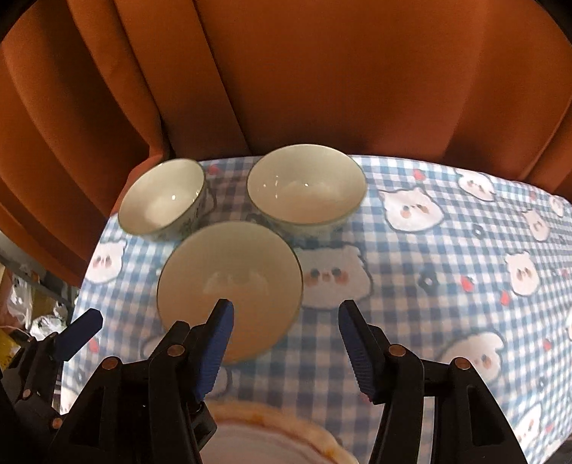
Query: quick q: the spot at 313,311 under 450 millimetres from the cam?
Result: yes
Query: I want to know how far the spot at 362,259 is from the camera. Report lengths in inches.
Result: Roughly 10.3 inches from the viewpoint.
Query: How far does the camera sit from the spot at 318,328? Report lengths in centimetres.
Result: It's about 22.2 centimetres away.
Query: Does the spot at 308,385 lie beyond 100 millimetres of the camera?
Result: yes
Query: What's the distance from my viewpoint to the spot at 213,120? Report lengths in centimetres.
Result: Looks like 30.7 centimetres.
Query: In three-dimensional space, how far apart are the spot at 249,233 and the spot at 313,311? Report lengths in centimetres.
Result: ~10.5 centimetres
